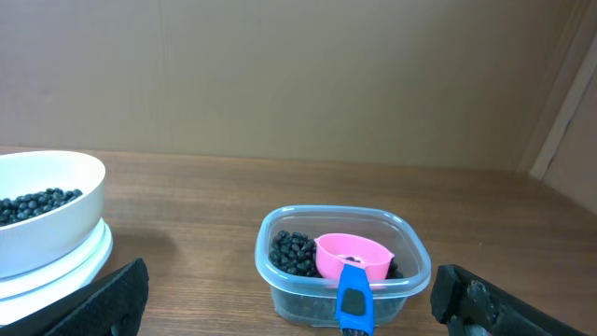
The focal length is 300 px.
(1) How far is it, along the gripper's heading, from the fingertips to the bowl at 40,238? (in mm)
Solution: around 133 millimeters
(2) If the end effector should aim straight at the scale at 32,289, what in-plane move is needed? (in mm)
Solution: 239 millimeters left, then 142 millimeters down
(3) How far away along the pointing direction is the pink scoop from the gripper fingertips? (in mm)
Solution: around 186 millimeters
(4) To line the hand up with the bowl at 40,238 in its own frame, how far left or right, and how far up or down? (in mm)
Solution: 218 millimeters left, then 89 millimeters down
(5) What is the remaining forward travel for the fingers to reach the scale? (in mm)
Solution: around 127 millimeters
